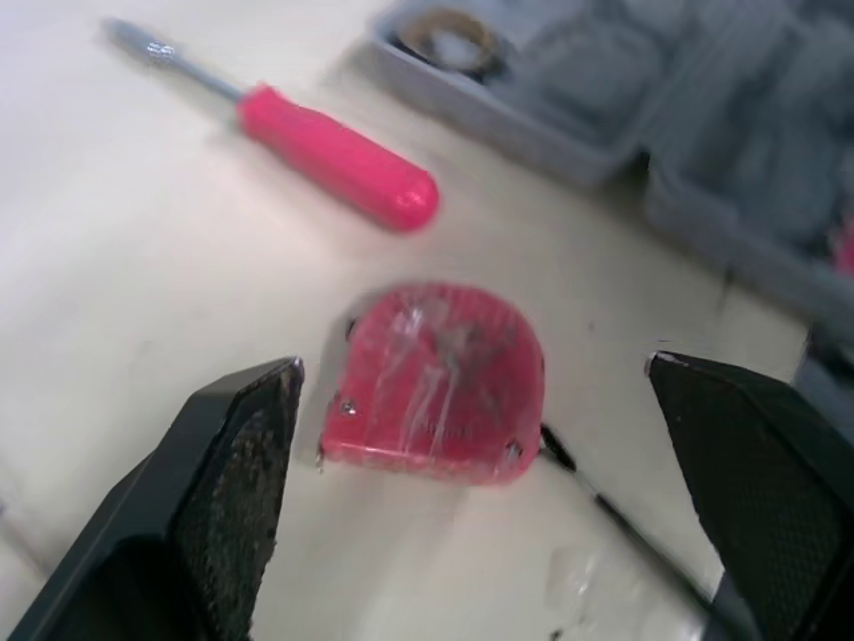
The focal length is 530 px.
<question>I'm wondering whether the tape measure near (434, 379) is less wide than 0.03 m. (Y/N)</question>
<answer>N</answer>
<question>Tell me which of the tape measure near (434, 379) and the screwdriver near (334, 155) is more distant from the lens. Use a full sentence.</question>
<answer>Of the two, the tape measure near (434, 379) and the screwdriver near (334, 155), the farther is the screwdriver.</answer>
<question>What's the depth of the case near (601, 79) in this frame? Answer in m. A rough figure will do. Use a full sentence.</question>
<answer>The camera is separated from the case near (601, 79) by 0.21 m.</answer>
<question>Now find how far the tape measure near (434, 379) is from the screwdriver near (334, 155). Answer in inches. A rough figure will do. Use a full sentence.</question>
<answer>distance from the screwdriver near (334, 155) to the tape measure near (434, 379) is roughly 4 in</answer>
